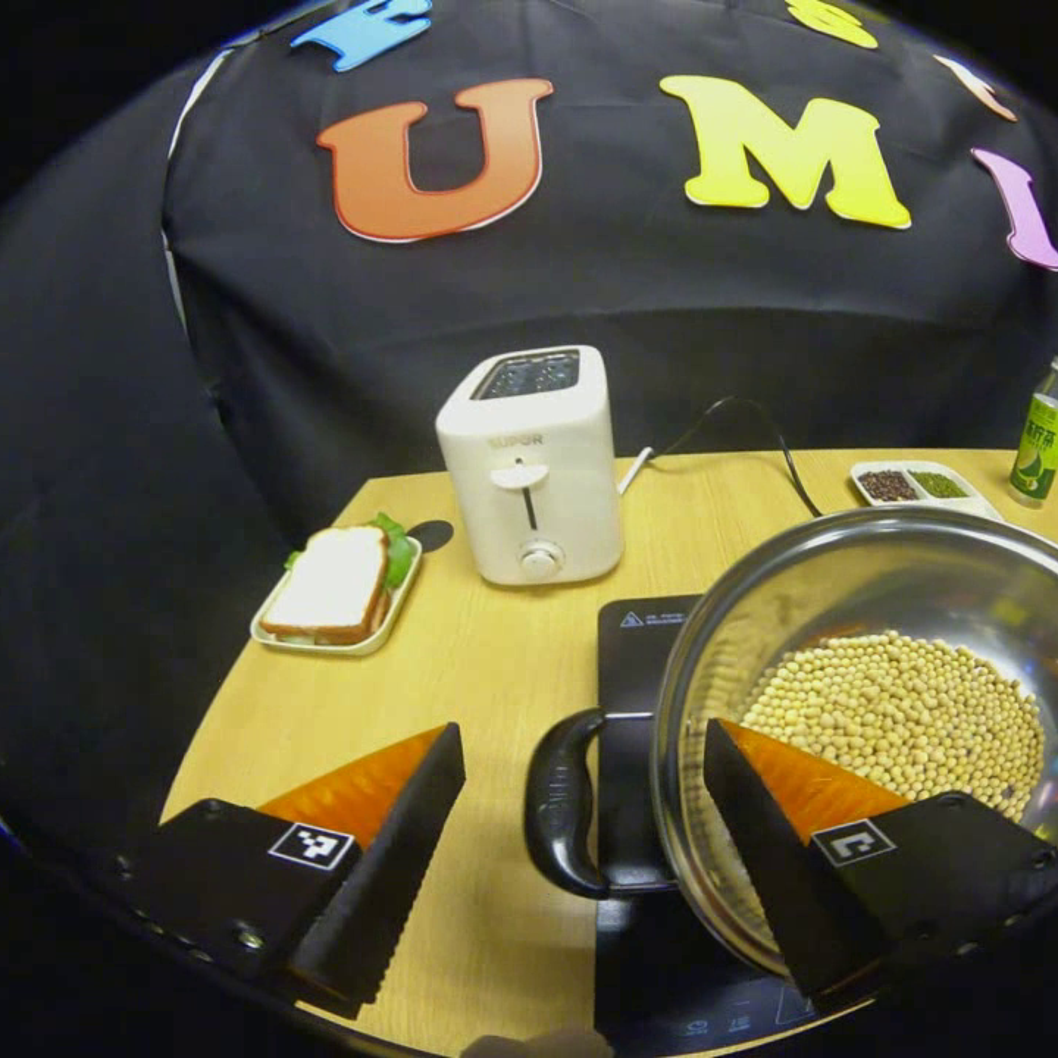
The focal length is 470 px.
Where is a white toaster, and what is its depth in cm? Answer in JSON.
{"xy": [520, 423], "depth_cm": 27.1}
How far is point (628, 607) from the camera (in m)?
0.277
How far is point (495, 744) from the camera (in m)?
0.247
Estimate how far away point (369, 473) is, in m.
0.597
